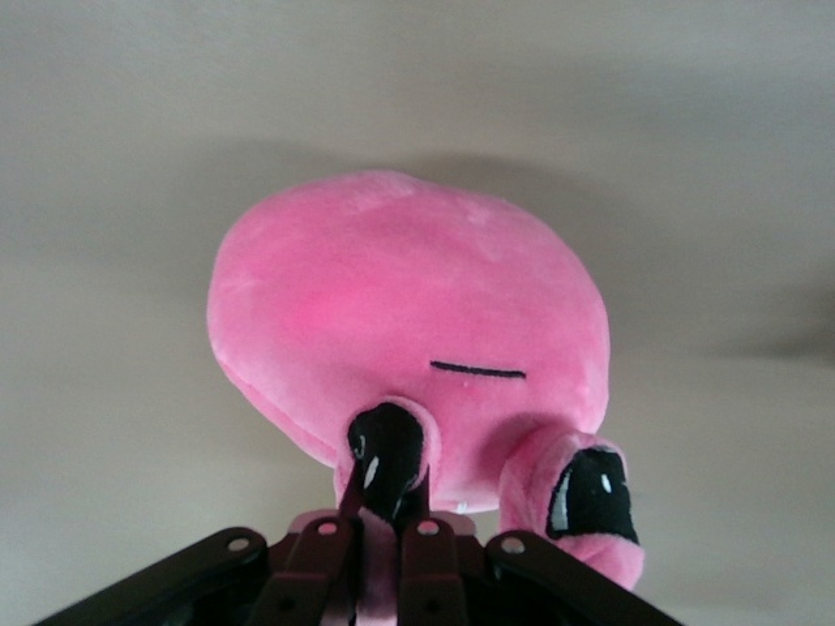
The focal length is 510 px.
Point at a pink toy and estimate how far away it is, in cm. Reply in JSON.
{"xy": [407, 322], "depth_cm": 17.9}
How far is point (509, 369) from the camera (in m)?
0.177
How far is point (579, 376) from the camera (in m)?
0.185
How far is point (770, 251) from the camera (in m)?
0.383
